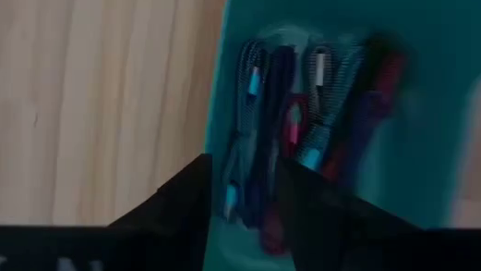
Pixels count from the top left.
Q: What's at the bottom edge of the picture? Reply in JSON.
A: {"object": "dark gripper fingers"}
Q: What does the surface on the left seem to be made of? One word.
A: Wood
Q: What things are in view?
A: A teal bin holding bundled cords or cables in dark, red and light colours sits on a wooden surface, with dark gripper fingers at the bottom.
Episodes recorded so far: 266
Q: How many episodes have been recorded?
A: 266 episodes
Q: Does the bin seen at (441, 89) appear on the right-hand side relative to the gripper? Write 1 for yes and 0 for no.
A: 1
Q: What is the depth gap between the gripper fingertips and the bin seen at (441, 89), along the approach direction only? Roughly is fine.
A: 135 mm.
